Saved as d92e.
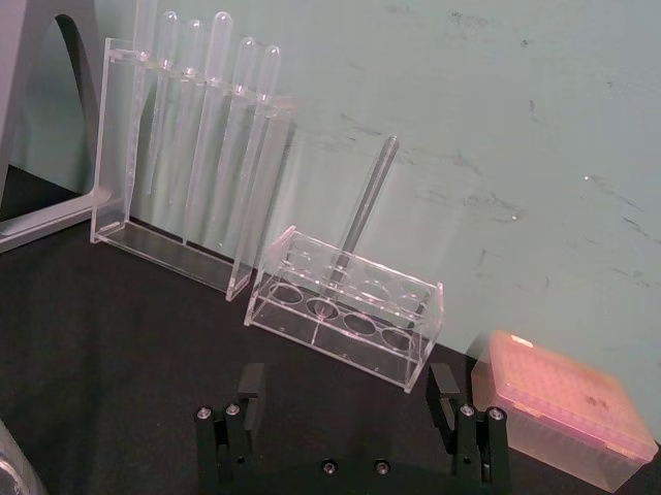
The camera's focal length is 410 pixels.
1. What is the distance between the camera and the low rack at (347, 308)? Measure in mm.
About 410 mm from the camera.
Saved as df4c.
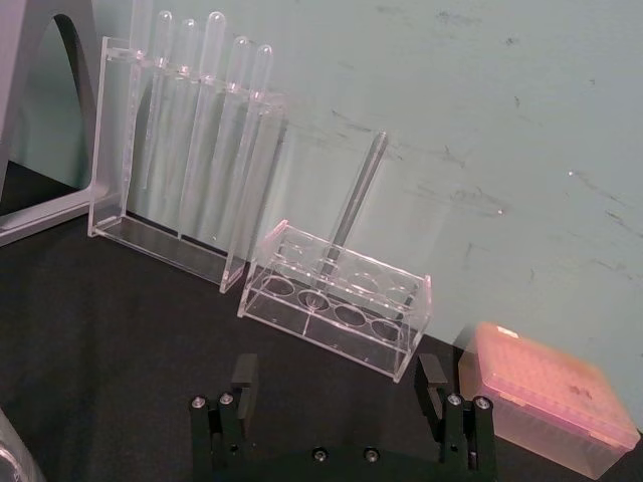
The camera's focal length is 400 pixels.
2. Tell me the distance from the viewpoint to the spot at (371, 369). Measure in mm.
It's roughly 347 mm from the lens.
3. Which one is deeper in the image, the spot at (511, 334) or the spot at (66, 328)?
Farther: the spot at (511, 334)
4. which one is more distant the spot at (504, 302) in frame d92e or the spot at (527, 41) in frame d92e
The spot at (504, 302) in frame d92e sits farther back.
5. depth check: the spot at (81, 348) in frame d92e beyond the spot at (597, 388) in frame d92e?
No
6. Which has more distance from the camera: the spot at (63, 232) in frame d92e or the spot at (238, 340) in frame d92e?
The spot at (63, 232) in frame d92e lies farther out.
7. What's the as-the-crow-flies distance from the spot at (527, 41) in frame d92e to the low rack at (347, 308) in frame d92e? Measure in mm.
Roughly 277 mm.
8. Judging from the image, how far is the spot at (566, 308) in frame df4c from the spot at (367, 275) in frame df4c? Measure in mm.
It's about 192 mm.
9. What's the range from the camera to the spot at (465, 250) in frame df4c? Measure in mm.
Looks like 381 mm.
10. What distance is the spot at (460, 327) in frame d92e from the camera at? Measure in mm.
Close to 411 mm.
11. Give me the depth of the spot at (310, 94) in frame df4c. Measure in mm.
Maybe 366 mm.
